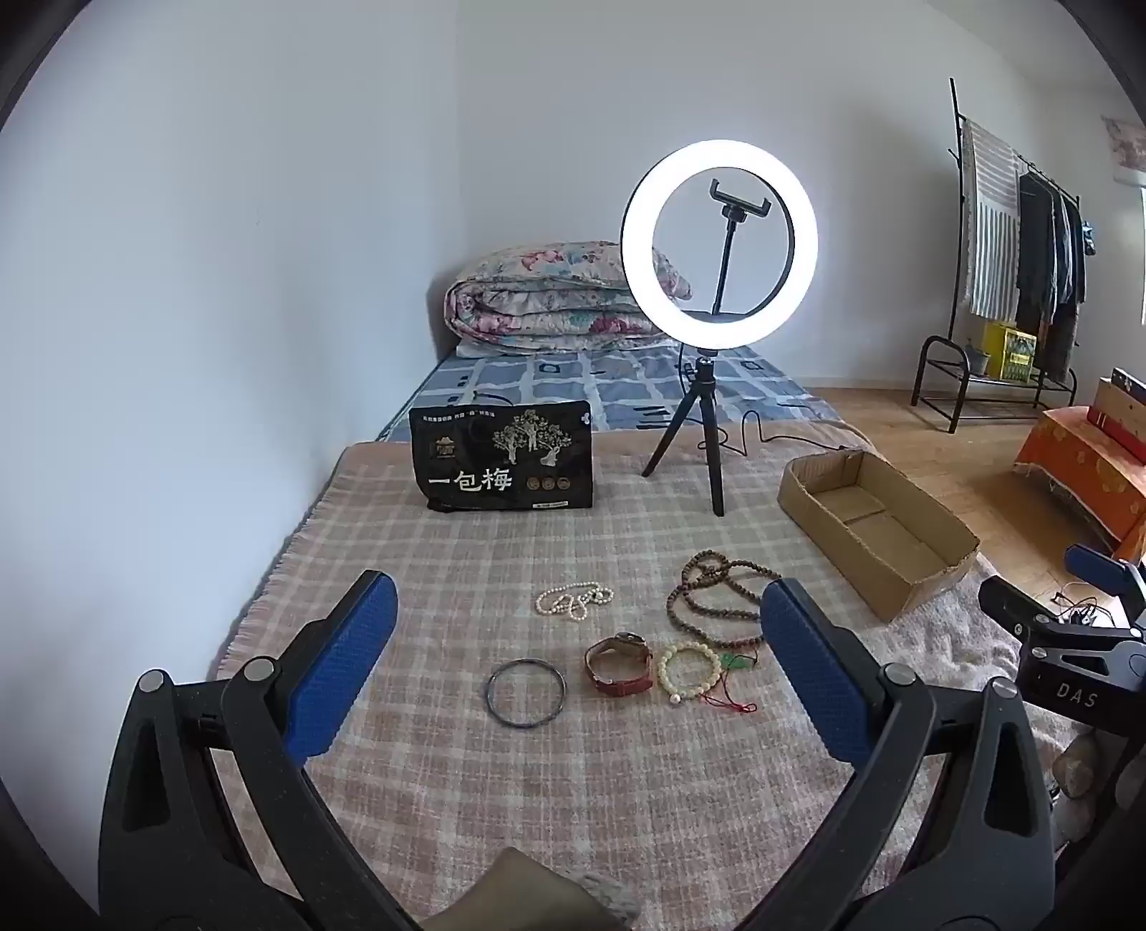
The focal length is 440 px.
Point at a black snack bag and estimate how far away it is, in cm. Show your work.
Pixel: (479, 457)
Endpoints: (413, 460), (591, 454)
Apparent size = sqrt((591 - 413)**2 + (460 - 454)**2) = 178 px
Physical size ~ 23.3 cm
Depth = focal length * physical size / apparent size = 440 * 23.3 / 178 = 57.6 cm
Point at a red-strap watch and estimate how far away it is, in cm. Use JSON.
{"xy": [627, 644], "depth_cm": 36.6}
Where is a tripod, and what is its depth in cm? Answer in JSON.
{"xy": [702, 389], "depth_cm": 55.4}
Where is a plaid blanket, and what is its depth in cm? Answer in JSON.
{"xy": [694, 803], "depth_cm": 23.8}
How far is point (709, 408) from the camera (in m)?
0.56
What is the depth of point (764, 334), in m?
0.51
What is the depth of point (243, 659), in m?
0.33
